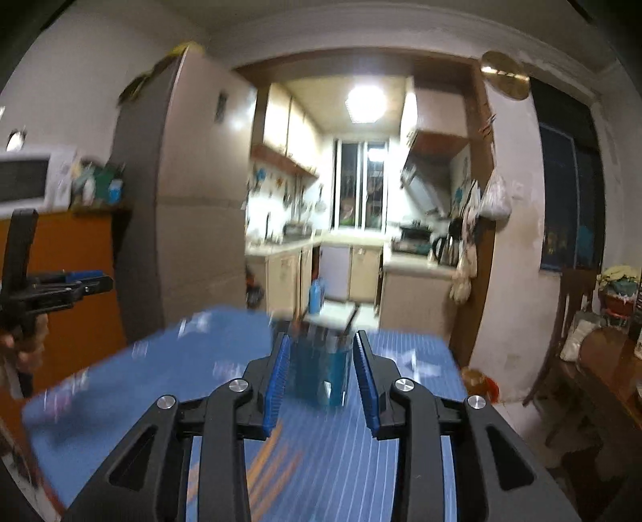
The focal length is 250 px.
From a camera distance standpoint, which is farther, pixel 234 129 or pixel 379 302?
pixel 379 302

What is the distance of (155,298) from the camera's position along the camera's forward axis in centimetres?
80.1

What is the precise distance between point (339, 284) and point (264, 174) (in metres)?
1.589

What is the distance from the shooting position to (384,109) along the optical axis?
220.5cm

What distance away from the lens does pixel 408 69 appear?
1.093 meters

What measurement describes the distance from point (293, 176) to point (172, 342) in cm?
311.5

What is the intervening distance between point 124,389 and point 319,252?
2.821 metres

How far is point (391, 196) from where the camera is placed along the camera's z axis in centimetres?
322.7

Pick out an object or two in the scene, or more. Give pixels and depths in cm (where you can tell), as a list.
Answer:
- table (100, 386)
- wooden chair (567, 320)
- bowl (480, 386): 96.5 cm

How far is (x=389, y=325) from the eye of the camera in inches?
61.33

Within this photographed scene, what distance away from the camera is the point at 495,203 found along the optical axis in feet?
3.102

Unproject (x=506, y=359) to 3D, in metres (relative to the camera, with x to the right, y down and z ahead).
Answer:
(1.119, 0.513, 1.110)

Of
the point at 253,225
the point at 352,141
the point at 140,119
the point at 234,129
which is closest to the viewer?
the point at 140,119

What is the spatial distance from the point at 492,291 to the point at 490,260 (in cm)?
16.4

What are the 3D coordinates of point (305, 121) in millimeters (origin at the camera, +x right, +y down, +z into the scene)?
(-163, -1761, 2480)

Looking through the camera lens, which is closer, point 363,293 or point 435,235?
point 435,235

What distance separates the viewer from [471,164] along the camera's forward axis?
3.900 ft

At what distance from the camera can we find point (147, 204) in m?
0.743
